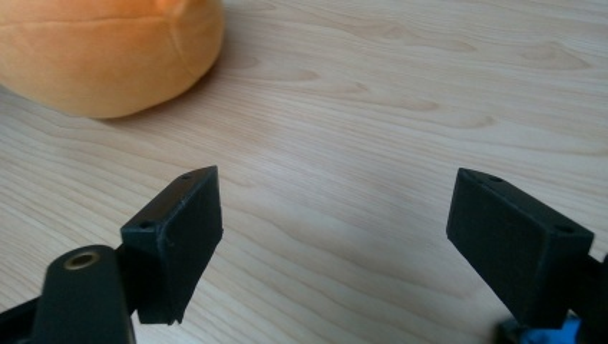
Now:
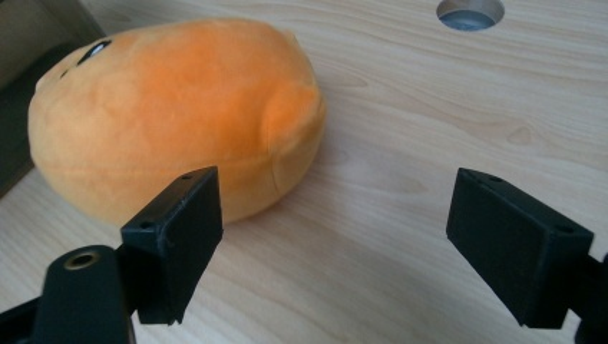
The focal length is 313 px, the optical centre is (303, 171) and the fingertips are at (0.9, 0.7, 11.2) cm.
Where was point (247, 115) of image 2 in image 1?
out of view
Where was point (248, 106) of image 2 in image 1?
out of view
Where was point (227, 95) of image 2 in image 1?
out of view
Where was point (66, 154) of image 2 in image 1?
out of view
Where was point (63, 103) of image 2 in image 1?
out of view
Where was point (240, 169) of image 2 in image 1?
[139, 25]
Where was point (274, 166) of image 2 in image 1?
[171, 29]
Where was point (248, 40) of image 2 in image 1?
out of view
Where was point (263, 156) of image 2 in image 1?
[159, 17]
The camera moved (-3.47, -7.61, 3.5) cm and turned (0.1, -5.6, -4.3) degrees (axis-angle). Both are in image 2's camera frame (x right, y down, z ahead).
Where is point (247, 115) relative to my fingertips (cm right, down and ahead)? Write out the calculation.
In image 1: out of view, so can't triangulate
Estimated depth ≈ 12.0 cm
Right of the camera = (x - centre x) · depth / focal length = (247 - 303) · 12.0 / 313 = -2.1 cm
Down from the camera = (y - centre y) · depth / focal length = (115 - 171) · 12.0 / 313 = -2.1 cm
From the fingertips = (right, down, depth) - fingertips = (-2.1, -2.1, 12.0) - (0.9, 0.7, 11.2) = (-3.0, -2.8, 0.8) cm
Between the fingers? no
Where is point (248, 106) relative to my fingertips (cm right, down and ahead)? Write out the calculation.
In image 1: out of view, so can't triangulate
Estimated depth ≈ 12.1 cm
Right of the camera = (x - centre x) · depth / focal length = (248 - 303) · 12.1 / 313 = -2.1 cm
Down from the camera = (y - centre y) · depth / focal length = (106 - 171) · 12.1 / 313 = -2.5 cm
From the fingertips = (right, down, depth) - fingertips = (-2.1, -2.5, 12.1) - (0.9, 0.7, 11.2) = (-3.0, -3.2, 0.9) cm
Between the fingers? no
